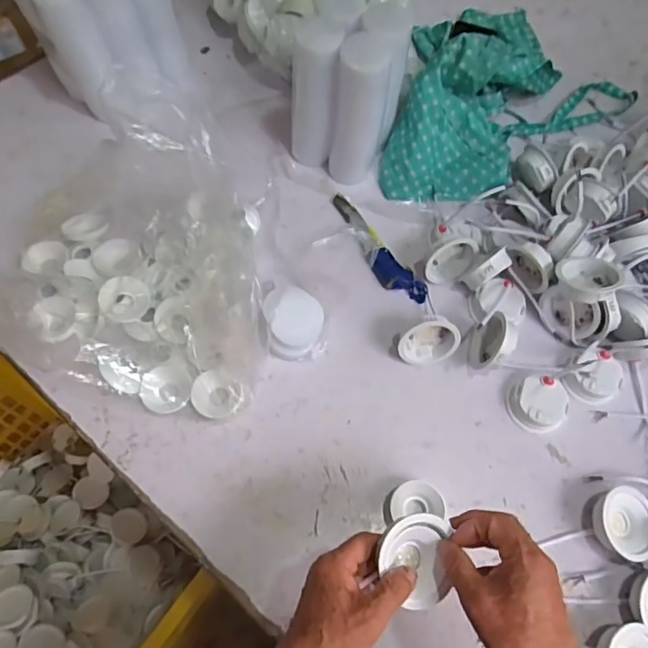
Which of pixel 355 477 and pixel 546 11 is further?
pixel 546 11

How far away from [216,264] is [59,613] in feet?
2.710

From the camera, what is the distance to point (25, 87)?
0.831 metres

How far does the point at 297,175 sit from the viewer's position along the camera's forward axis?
77.2 cm

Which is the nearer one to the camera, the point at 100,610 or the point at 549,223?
the point at 549,223

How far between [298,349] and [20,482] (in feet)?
3.298

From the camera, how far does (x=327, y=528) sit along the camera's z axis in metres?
0.571

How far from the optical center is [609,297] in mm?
628

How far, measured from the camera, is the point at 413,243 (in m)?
0.738

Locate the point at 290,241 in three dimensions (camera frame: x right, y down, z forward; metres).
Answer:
(-0.045, -0.112, 0.731)

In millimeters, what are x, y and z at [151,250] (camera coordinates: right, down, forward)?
(-229, -97, 707)

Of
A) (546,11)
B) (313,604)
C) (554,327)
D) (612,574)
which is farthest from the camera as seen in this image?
(546,11)

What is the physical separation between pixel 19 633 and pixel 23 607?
1.57 inches

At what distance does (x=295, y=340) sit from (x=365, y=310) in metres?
0.114

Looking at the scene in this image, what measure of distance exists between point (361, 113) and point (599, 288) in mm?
359

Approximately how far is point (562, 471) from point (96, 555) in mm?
955

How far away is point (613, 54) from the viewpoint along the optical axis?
3.047ft

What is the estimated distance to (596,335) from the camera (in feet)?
2.157

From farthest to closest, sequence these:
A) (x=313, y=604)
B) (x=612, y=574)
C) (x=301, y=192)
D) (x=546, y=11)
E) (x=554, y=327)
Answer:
(x=546, y=11), (x=301, y=192), (x=554, y=327), (x=612, y=574), (x=313, y=604)

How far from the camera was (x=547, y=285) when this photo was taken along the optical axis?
663 mm

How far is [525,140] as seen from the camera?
0.815 m

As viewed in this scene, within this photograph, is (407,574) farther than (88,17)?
No

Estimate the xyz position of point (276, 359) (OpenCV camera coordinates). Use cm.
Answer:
(-5.8, 4.4, 65.4)
